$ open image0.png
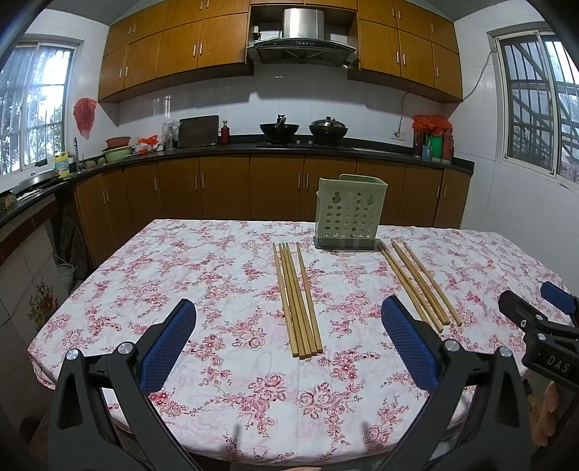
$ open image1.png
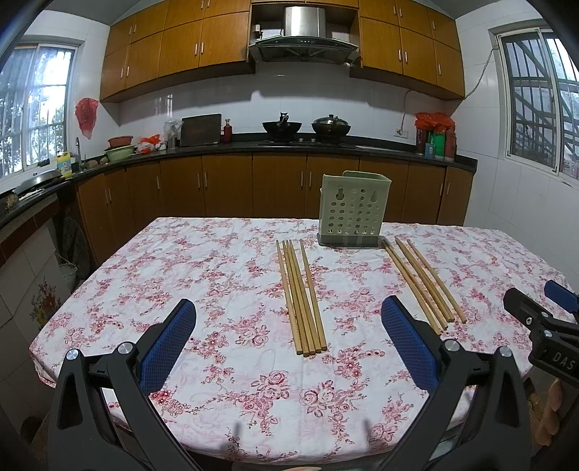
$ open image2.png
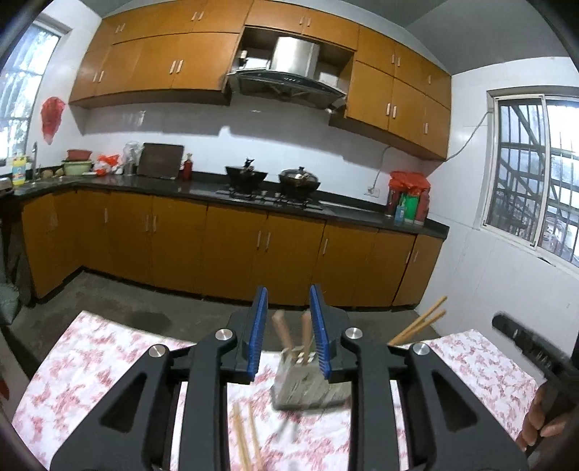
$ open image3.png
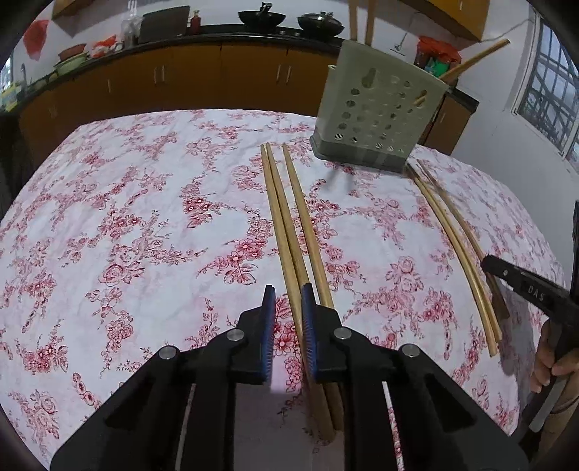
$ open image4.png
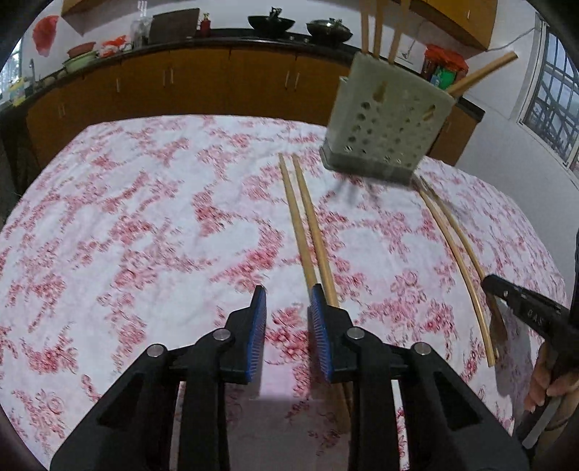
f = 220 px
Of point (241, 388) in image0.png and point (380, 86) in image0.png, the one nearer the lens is point (241, 388) in image0.png.
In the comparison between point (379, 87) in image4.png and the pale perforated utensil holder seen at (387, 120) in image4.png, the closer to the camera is point (379, 87) in image4.png.
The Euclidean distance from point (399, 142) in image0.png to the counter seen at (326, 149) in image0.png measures 3.3 ft.
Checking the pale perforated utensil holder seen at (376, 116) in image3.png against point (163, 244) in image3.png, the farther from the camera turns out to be the pale perforated utensil holder seen at (376, 116) in image3.png.
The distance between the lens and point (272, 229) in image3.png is 0.6 ft.
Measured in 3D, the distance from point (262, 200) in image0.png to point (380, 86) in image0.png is 5.3 ft.
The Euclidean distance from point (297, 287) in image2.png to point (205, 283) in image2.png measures 2.1 ft.
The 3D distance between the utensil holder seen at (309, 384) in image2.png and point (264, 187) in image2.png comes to 5.7 ft.
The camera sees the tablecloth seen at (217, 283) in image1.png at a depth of 1.1 ft.
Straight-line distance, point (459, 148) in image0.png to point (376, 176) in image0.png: 3.7 ft.
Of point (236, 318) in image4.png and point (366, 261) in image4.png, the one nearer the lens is point (236, 318) in image4.png.
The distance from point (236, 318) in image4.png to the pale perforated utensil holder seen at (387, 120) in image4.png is 0.8 ft.
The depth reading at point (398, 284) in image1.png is 1.1 ft.
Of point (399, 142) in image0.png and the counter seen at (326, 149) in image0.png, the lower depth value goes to the counter seen at (326, 149) in image0.png.
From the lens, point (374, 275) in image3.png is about 0.5 ft away.
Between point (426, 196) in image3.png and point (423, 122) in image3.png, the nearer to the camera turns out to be point (423, 122) in image3.png.
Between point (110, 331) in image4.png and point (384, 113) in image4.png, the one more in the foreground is point (110, 331) in image4.png.
